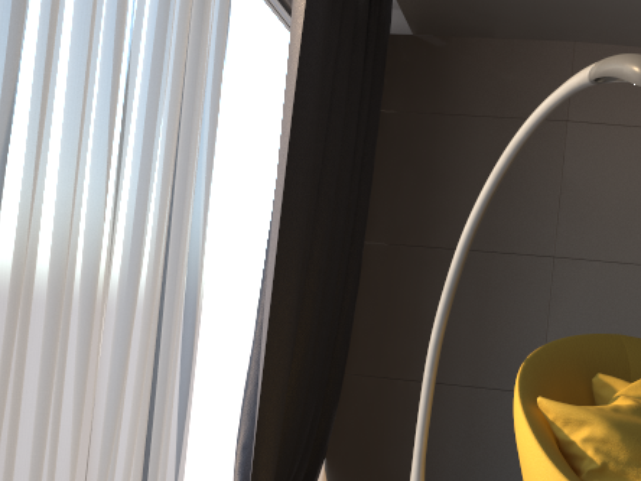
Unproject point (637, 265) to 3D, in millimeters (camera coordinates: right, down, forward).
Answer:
(1564, 112, 6236)

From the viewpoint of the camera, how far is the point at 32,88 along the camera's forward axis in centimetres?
360

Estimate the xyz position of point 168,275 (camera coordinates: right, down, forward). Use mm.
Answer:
(-537, 131, 4887)

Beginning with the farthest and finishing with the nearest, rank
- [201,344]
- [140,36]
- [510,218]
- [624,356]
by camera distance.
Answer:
[510,218], [201,344], [624,356], [140,36]

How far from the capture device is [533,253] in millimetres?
6405

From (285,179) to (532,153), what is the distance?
6.12 feet

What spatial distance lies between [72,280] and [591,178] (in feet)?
10.4

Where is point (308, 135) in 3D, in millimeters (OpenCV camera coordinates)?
(-38, -406, 5105)

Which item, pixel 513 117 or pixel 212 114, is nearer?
pixel 212 114

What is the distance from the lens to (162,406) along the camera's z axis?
191 inches

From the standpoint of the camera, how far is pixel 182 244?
16.1 feet

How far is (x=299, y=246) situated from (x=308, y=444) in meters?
1.54

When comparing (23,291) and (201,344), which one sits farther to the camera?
(201,344)

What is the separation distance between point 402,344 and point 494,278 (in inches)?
23.7

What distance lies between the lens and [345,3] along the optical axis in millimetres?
5693

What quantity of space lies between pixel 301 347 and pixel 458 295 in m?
1.21

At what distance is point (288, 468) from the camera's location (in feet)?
18.7

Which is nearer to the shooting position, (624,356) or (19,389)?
(19,389)

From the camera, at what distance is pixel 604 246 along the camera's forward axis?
6.29 metres

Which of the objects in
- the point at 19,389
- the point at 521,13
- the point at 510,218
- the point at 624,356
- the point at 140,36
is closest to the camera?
the point at 19,389

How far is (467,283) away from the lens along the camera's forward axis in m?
6.54

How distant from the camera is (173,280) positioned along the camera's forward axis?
4892mm

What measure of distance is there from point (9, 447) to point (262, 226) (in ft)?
9.95
